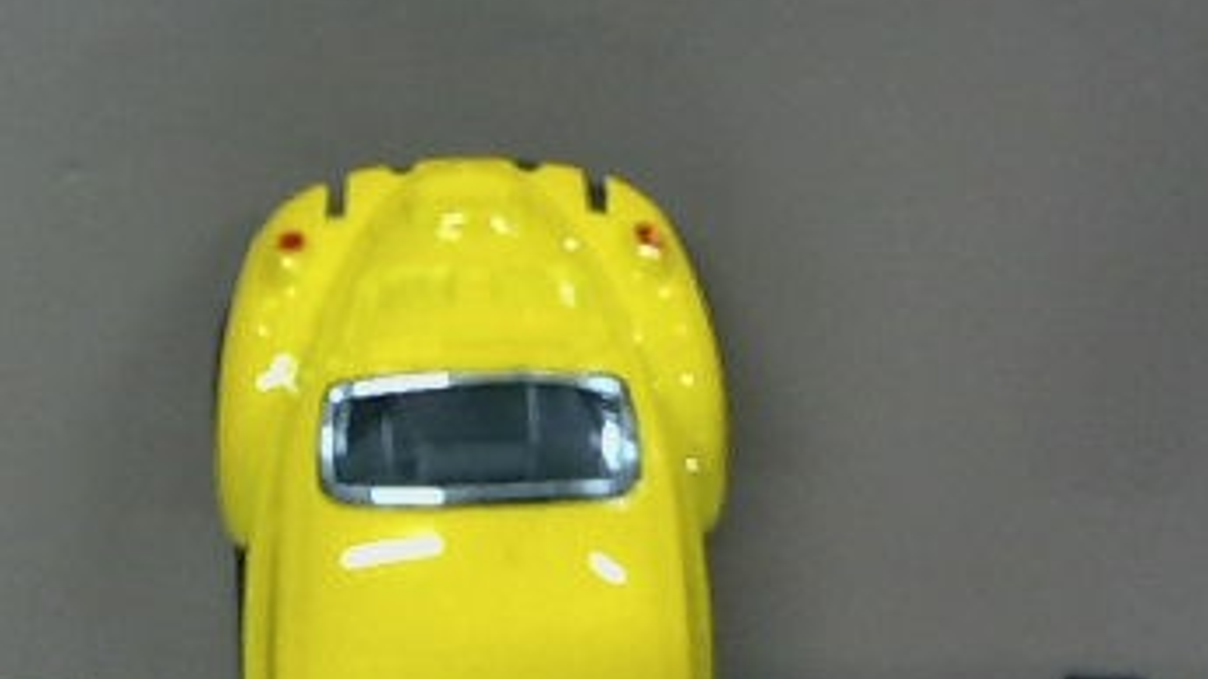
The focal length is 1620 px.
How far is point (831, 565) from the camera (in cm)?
16.8
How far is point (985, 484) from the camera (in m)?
0.168
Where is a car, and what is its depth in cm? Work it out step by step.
Position in the image: (470, 369)
Edge pixels: (239, 568), (705, 568)
Size in the image = 705 − 239 = 466 px
Actual size ≈ 4.0 cm
Distance from the camera = focal length × actual size ÷ size in the image = 1620 × 4.0 ÷ 466 = 13.9 cm
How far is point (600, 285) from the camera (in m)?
0.146
